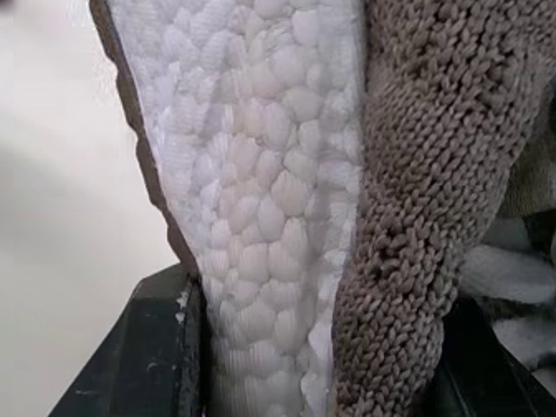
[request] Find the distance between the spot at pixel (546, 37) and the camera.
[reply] Approx. 6 centimeters.
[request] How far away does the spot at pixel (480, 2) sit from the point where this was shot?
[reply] Approx. 6 centimeters.
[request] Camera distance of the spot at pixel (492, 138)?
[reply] Approx. 6 centimeters.
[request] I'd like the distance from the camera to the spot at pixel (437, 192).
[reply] Approx. 6 centimeters.
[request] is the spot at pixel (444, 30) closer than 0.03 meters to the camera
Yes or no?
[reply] No.
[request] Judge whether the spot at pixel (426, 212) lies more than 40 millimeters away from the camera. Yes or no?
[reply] Yes.
